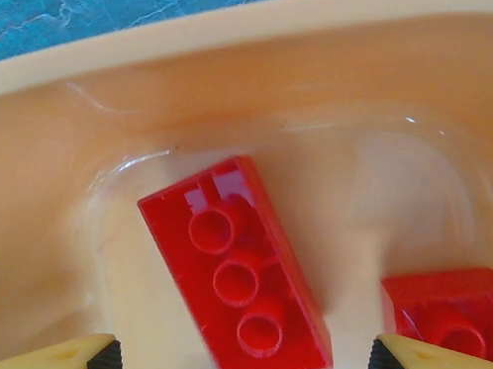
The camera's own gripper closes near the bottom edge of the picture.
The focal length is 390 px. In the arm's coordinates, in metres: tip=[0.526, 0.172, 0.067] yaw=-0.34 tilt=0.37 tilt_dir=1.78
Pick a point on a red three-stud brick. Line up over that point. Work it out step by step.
Red three-stud brick: pixel (240, 274)
Going straight down, the gripper lands at: (254, 329)
Error right in the picture ~ -0.004 m
Error up in the picture ~ 0.014 m
Picture right, in the arm's axes = (cos(yaw), sin(yaw)) = (cos(-0.34), sin(-0.34)) = (0.943, -0.333)
Picture up, in the arm's axes = (-sin(yaw), cos(yaw)) = (0.333, 0.943)
Move = error right * picture right + error up * picture up = -0.004 * (0.943, -0.333) + 0.014 * (0.333, 0.943) = (0.001, 0.015) m
New position = tip + move = (0.526, 0.172) + (0.001, 0.015) = (0.527, 0.187) m
Length of the move = sqrt(0.001**2 + 0.015**2) = 0.015 m
Already lined up (within 0.02 m)? 0.015 < 0.02, so yes
